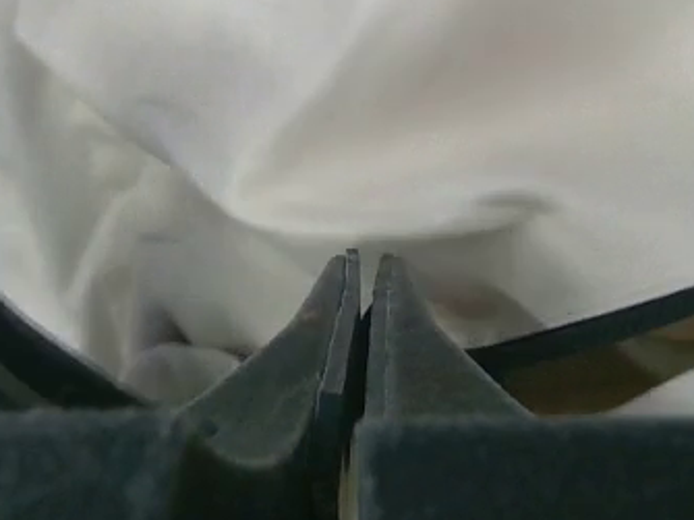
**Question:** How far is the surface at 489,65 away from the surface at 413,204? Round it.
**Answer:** 4 centimeters

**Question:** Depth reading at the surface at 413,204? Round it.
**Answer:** 21 centimeters

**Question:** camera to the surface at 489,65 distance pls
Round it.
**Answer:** 21 centimeters

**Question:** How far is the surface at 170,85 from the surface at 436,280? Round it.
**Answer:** 11 centimeters

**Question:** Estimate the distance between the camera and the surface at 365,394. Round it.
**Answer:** 9 centimeters

